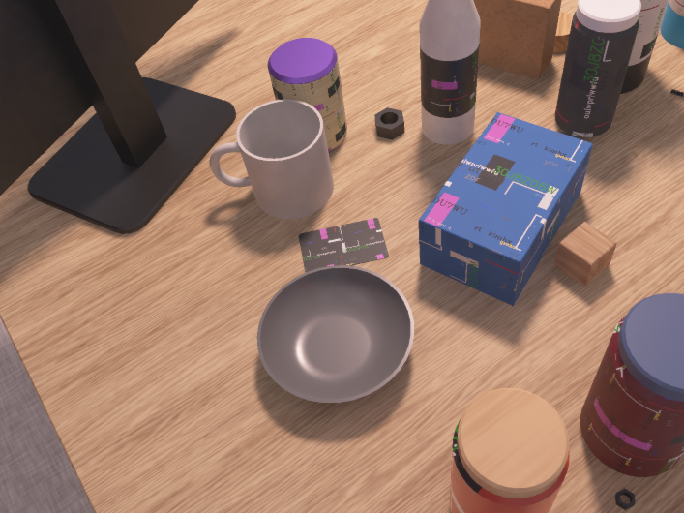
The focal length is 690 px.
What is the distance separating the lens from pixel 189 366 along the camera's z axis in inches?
25.32

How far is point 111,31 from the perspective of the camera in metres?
0.692

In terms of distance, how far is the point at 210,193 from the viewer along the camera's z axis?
0.773m

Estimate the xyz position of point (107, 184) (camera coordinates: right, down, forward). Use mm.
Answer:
(-265, -82, 784)

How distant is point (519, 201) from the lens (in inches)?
24.65

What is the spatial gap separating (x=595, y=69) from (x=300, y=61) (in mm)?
297

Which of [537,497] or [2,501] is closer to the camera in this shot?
[537,497]

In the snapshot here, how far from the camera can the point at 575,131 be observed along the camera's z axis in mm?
751

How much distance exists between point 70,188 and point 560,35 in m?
0.605

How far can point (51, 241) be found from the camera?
75.6 centimetres

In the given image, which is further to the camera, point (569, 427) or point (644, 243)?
point (644, 243)

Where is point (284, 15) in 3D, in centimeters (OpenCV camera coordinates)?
(-7.9, -33.5, 95.9)

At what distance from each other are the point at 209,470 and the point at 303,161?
11.81 inches

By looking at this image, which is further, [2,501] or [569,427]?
[2,501]

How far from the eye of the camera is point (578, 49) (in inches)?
26.71

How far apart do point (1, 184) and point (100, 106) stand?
0.130 m

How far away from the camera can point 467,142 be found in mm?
775
